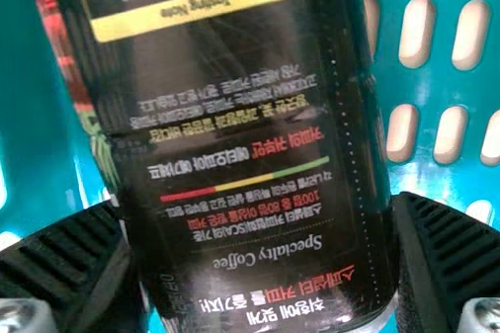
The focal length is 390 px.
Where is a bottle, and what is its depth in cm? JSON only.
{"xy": [212, 52], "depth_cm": 7.2}
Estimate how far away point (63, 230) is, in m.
0.094
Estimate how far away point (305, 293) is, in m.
0.088
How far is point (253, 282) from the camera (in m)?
0.085
